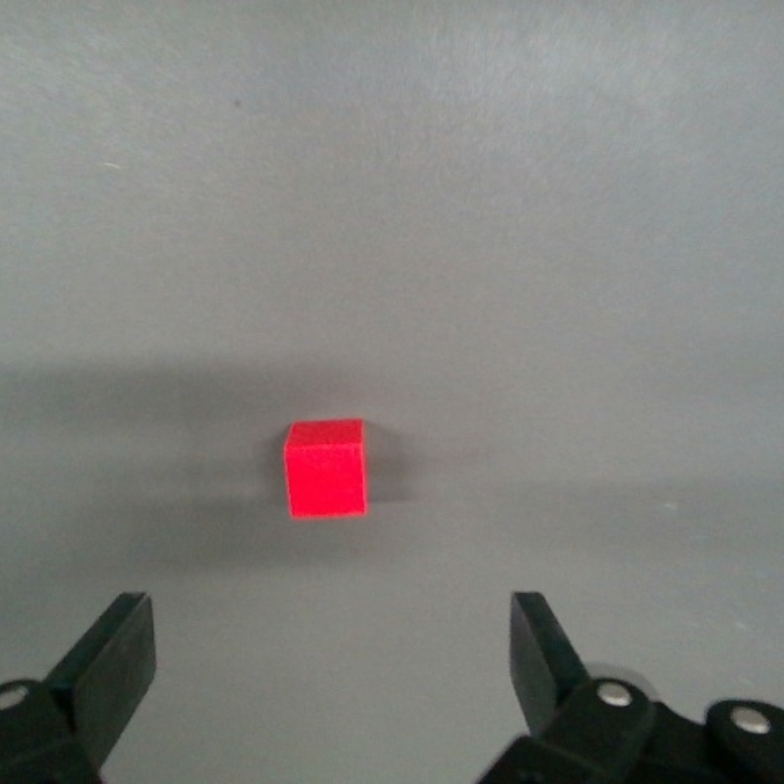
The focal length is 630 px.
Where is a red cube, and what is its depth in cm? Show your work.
Location: (325, 461)
Edge pixels: (323, 422), (327, 515)
Size in the image = sqrt((327 - 323)**2 + (515 - 422)**2) = 93 px
Physical size ~ 4.4 cm
Distance = focal length * physical size / size in the image = 630 * 4.4 / 93 = 29.8 cm
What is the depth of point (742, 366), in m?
0.304
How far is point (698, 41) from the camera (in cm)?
26.6
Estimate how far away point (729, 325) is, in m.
0.299
